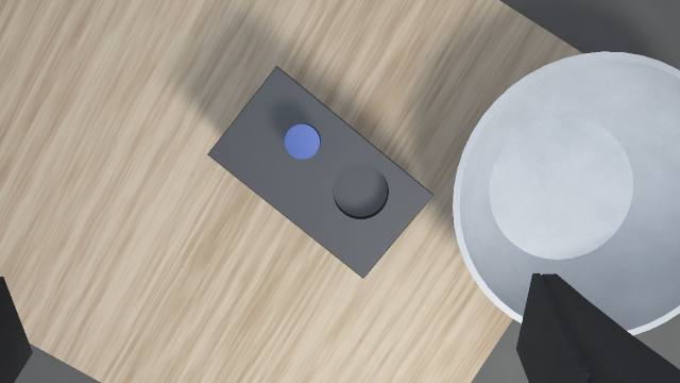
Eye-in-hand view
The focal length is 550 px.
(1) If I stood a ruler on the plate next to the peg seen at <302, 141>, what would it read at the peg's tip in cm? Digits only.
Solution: 1.4
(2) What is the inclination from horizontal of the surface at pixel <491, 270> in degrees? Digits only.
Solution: 62
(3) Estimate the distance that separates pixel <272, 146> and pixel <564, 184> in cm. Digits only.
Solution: 16.0
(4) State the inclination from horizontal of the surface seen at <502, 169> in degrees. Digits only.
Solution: 0
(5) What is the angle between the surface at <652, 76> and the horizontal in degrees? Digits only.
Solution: 72
